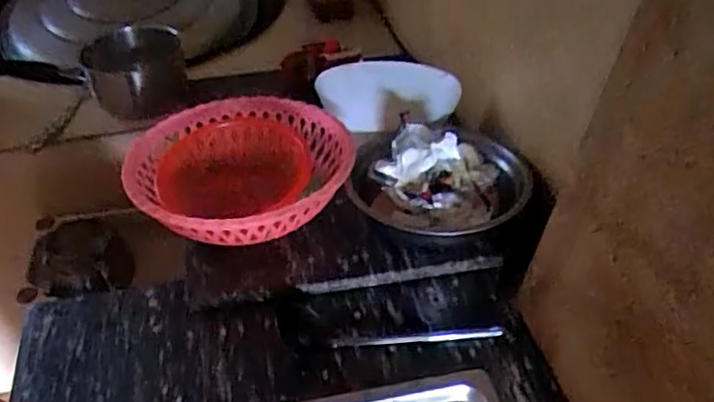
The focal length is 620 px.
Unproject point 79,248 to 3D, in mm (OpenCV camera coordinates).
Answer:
(-453, 77, 983)

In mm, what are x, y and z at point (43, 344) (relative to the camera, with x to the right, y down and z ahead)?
(-330, 150, 625)

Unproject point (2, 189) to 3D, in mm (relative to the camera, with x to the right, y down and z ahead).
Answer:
(-583, -19, 985)

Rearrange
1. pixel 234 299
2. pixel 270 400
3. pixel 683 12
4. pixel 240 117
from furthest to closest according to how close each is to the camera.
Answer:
pixel 240 117 > pixel 234 299 > pixel 270 400 > pixel 683 12

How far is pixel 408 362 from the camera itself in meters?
0.617

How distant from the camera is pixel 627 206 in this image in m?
0.497

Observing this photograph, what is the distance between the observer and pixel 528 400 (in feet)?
1.930

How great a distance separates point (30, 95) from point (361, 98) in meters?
0.592

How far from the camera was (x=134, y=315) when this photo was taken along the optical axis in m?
0.643

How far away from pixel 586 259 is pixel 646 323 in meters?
0.079

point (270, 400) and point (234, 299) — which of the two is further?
point (234, 299)

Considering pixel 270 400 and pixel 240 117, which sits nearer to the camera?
pixel 270 400

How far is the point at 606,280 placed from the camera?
1.701 ft

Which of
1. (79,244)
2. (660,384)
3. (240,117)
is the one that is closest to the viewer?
(660,384)

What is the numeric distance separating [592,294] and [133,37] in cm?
82.0

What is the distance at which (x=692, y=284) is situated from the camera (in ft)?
1.431

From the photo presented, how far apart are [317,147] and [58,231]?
501 millimetres

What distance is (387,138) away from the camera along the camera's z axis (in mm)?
754

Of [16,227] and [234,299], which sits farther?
[16,227]

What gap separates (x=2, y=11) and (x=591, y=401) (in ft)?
4.283

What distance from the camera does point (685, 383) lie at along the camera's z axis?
432 millimetres

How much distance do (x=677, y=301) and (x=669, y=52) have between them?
168 mm

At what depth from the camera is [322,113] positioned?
0.753 m
